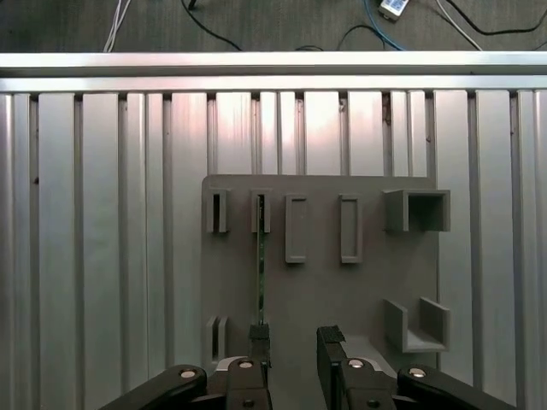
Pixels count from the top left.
Along the camera's viewing axis, point x=409, y=47 is 46 inches out.
Point x=306, y=304 lies at roughly 12 inches from the camera.
From the lens, point x=397, y=177 is about 12 inches away.
The camera's distance to point x=249, y=191 comes out to 12 inches.
The distance between the lens and point x=343, y=178 is 12 inches.
The camera sees point x=314, y=196 at a depth of 12 inches.
The real-world distance between point x=249, y=191 and point x=343, y=178 is approximately 3 inches.
